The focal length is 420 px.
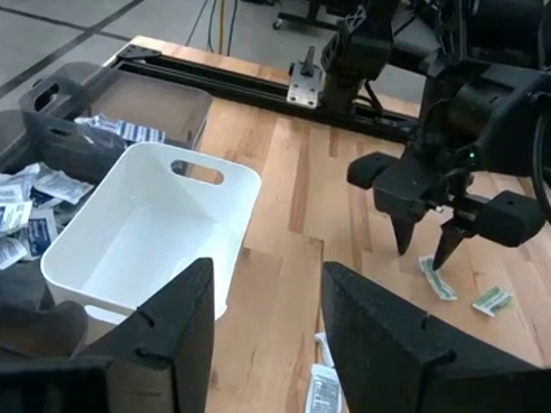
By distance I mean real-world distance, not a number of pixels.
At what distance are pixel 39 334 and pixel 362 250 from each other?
34.0cm

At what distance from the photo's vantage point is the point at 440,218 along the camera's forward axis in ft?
1.901

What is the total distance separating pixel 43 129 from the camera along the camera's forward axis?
16.75 inches

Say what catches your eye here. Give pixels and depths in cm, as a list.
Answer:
- larger green packet (437,279): 48.6 cm

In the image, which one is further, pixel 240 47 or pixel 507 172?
pixel 240 47

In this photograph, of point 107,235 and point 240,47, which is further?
point 240,47

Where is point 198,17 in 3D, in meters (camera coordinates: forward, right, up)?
(3.304, -0.617, 1.507)

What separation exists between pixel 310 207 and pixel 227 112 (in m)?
0.235

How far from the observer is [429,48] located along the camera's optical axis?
957 millimetres

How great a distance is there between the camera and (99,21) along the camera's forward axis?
2.967 meters

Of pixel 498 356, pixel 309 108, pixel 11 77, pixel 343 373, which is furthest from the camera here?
pixel 11 77

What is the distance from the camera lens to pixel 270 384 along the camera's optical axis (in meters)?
0.344

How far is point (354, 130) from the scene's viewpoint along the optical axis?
2.331 ft

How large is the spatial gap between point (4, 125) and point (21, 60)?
2422 millimetres

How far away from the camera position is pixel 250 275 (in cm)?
42.8

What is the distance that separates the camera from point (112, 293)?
368mm

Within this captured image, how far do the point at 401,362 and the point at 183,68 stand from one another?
741 mm

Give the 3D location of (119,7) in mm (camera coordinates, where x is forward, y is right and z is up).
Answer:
(3267, -1260, 1606)
